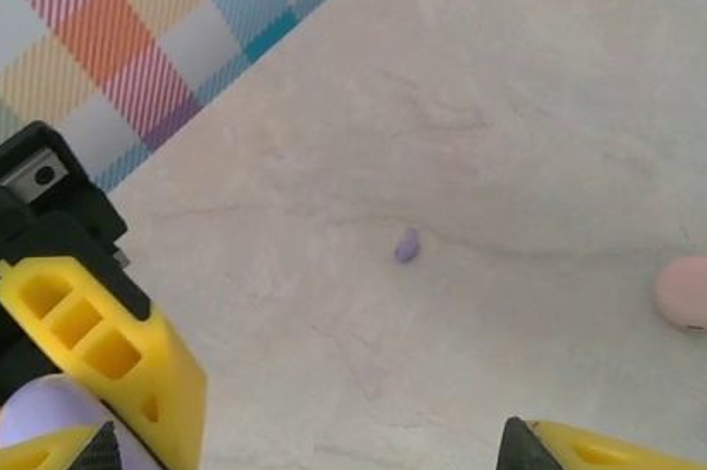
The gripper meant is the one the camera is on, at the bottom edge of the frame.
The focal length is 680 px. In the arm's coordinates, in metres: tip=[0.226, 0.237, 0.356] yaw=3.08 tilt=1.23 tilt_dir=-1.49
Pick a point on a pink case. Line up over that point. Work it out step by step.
Pink case: at (700, 295)
Going straight down, the gripper lands: below the image
Error right in the image: about 0.134 m
Error up in the image: about 0.203 m
Image right, in the arm's axes = (cos(yaw), sin(yaw)) = (cos(3.08), sin(3.08)) = (-0.998, 0.062)
Image up, in the arm's axes = (-sin(yaw), cos(yaw)) = (-0.062, -0.998)
Move = error right * image right + error up * image up = 0.134 * (-0.998, 0.062) + 0.203 * (-0.062, -0.998) = (-0.146, -0.194) m
New position = tip + move = (0.226, 0.237) + (-0.146, -0.194) = (0.080, 0.043) m
Length of the move = sqrt((-0.146)^2 + (-0.194)^2) = 0.243 m
Lined up before moving (within 0.02 m)? 0.243 >= 0.02, so no
